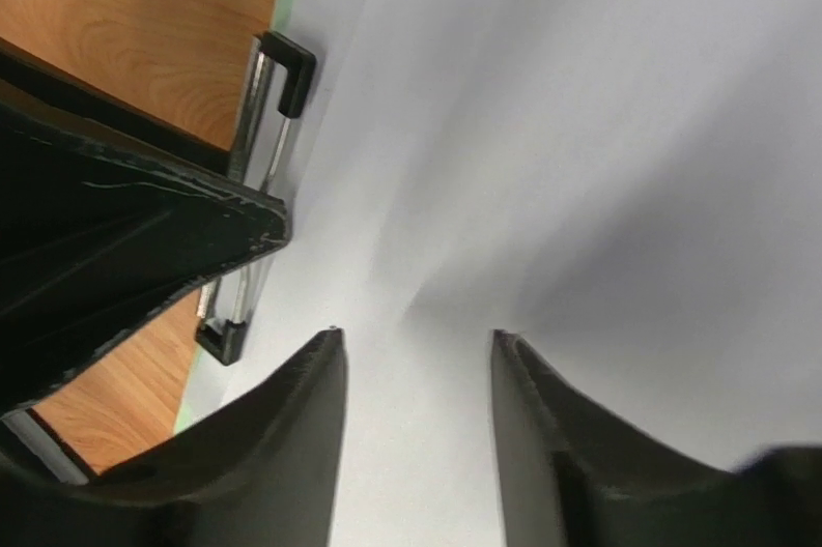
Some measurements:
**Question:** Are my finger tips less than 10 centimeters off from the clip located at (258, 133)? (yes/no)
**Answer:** yes

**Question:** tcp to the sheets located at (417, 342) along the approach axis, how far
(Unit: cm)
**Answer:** 2.1

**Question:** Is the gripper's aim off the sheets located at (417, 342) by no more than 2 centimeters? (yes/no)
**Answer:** no

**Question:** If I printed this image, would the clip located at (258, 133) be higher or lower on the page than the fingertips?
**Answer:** higher

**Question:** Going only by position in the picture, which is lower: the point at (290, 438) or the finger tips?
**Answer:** the point at (290, 438)

